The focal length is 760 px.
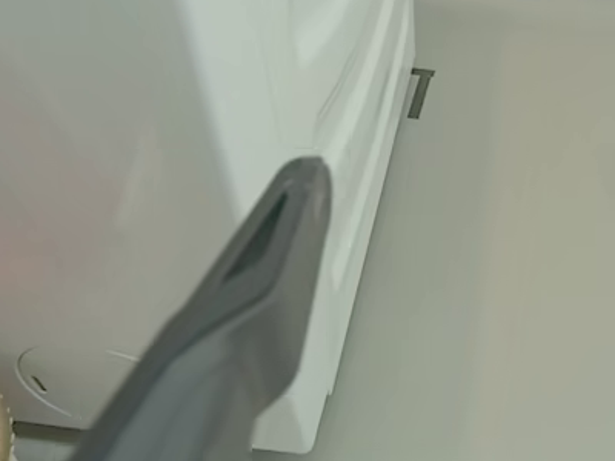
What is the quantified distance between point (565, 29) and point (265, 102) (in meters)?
0.578

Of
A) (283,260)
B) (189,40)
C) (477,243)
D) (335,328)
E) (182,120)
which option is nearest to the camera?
(283,260)

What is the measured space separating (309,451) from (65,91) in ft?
0.928

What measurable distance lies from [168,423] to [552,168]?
63.2 centimetres

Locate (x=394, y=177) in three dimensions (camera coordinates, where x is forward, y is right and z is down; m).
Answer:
(0.670, 0.077, -0.046)

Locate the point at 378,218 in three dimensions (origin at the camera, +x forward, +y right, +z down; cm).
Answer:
(63.9, 6.0, -0.9)

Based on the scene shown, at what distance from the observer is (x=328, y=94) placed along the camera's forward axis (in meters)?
0.424

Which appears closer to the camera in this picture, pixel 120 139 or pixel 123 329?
pixel 120 139

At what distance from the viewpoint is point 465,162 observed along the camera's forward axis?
0.674 m

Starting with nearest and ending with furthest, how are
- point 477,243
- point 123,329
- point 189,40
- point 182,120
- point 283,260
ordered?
1. point 283,260
2. point 189,40
3. point 182,120
4. point 123,329
5. point 477,243

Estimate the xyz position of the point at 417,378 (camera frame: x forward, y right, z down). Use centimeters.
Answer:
(54.0, 7.7, 10.1)

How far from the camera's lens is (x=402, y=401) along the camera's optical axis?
1.739 feet

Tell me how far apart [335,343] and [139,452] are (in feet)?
1.482

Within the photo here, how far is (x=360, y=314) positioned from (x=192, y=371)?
510mm

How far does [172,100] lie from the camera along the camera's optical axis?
27.8 cm

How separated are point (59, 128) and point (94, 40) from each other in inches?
1.95

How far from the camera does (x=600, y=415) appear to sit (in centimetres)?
50.3

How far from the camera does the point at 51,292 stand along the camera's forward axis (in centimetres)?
39.3

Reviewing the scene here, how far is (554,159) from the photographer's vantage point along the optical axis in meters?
0.665

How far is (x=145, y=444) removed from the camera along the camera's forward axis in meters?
0.070

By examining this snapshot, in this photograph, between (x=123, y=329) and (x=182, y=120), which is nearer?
(x=182, y=120)

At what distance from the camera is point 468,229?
24.47 inches

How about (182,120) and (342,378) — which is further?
(342,378)
